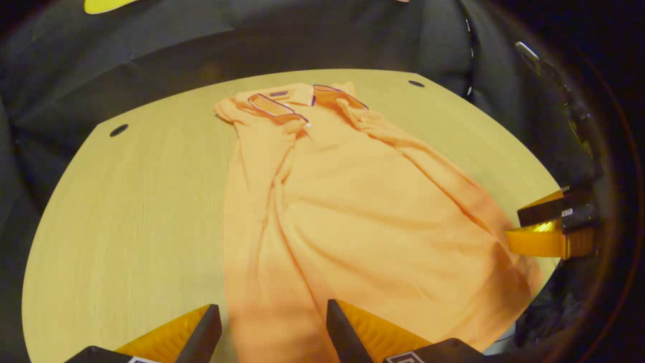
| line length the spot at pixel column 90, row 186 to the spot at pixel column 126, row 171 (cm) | 10 |
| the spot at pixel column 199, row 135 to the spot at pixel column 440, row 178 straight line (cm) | 39 |
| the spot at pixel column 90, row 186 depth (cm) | 26 |
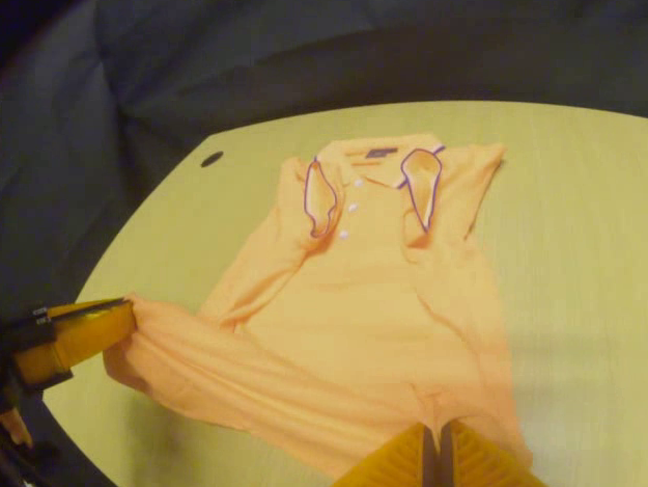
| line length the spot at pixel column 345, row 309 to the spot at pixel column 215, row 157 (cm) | 55 |
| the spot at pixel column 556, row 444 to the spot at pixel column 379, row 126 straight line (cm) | 52 |
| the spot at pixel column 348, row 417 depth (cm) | 19 |
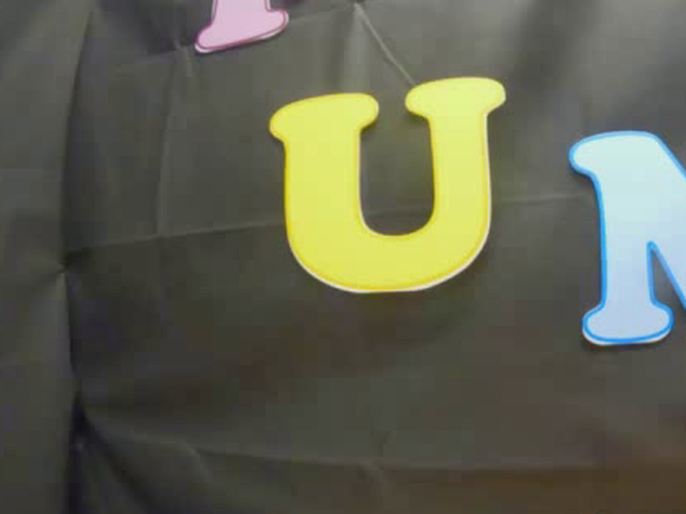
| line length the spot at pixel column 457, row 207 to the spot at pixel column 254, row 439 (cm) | 47 |
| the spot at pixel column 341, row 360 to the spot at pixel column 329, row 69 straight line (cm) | 45 |
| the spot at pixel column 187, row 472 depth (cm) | 77 |
